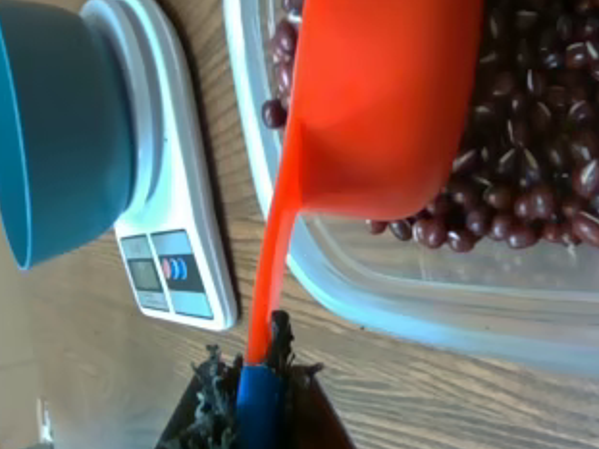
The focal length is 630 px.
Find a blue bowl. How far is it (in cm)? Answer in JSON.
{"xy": [54, 103], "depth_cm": 31.7}
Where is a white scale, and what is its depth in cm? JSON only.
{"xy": [170, 239], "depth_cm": 38.4}
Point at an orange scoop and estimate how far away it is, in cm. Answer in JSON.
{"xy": [397, 47], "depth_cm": 10.6}
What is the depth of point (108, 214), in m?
0.37
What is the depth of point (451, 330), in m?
0.11
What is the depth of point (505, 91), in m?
0.14
